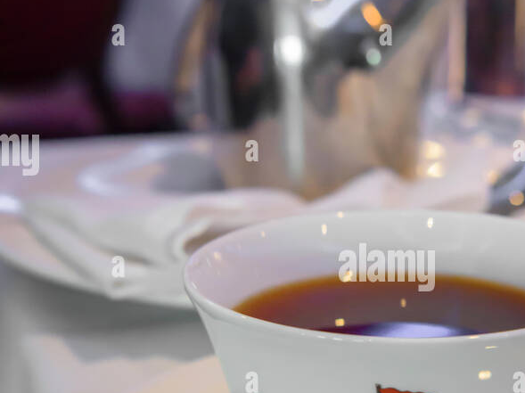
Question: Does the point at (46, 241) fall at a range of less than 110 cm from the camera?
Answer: Yep

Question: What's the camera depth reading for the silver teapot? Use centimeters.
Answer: Approximately 62 cm

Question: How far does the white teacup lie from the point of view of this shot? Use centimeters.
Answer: Approximately 39 cm

